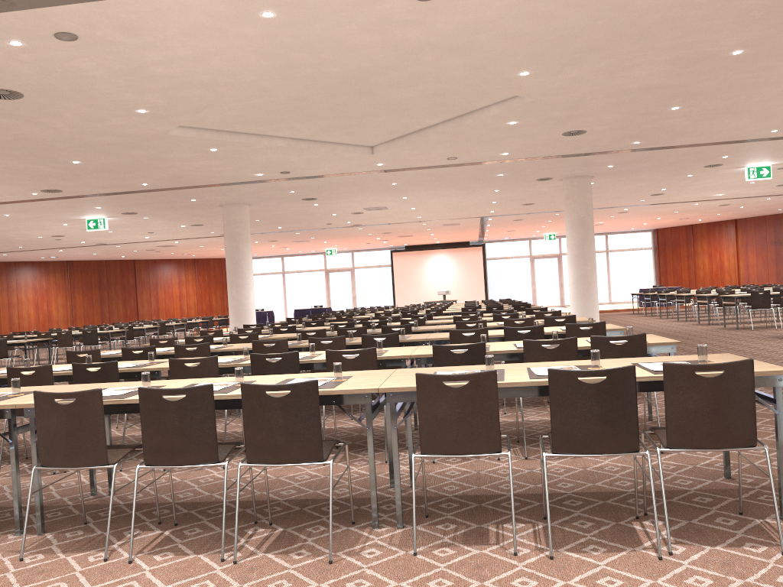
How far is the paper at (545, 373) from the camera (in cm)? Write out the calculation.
Endpoints: (532, 372), (582, 370)
Actual size ≈ 31.3 cm
Size in pixels = √((582 - 532)² + (372 - 370)²) = 50 px
Focal length ≈ 680 px
Depth = focal length × actual size / size in pixels = 680 × 31.3 / 50 = 425.7 cm
